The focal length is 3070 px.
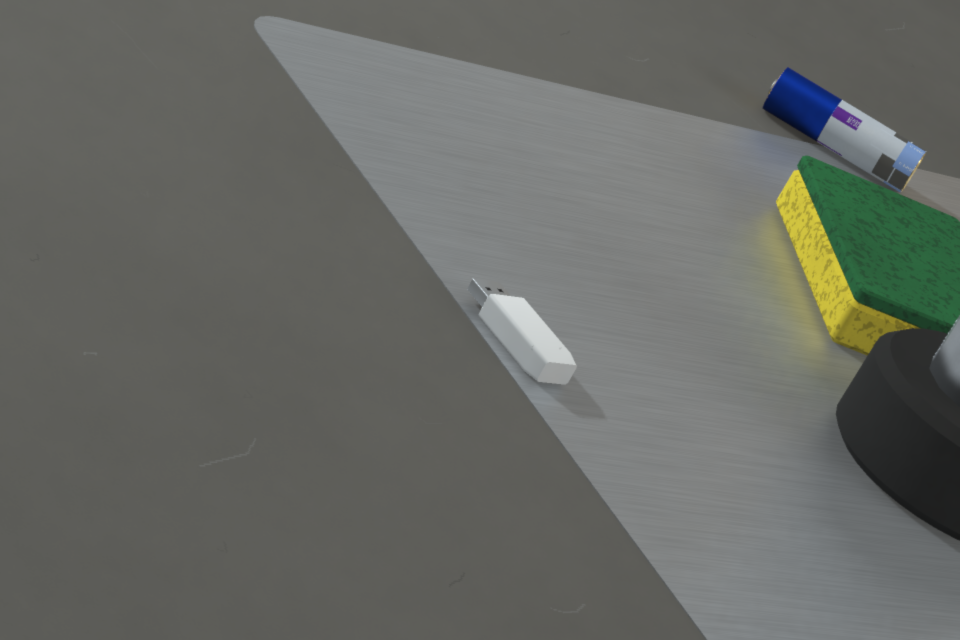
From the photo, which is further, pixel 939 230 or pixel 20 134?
pixel 939 230

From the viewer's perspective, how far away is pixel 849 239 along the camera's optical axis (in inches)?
45.81

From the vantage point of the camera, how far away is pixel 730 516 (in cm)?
97.0

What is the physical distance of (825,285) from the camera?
1.156 m

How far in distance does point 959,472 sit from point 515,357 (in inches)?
6.17

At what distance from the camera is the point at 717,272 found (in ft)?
3.745

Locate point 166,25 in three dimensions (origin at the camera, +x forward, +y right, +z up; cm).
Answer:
(109.6, -11.2, 10.5)

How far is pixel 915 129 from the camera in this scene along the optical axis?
55.46 inches

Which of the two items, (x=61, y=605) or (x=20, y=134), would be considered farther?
(x=20, y=134)

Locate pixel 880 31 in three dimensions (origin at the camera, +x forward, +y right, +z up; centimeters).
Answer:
(151.9, 19.8, 14.3)

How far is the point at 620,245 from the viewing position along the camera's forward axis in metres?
1.119

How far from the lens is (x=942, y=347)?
1.054 m

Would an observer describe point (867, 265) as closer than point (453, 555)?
No

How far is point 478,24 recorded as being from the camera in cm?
125.1

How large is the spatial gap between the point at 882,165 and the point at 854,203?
4.46 inches

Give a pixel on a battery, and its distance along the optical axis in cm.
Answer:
(843, 129), 131.1 cm

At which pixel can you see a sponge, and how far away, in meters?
(871,255), 1.160 meters

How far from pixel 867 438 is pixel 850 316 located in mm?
96

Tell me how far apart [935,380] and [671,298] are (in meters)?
0.104
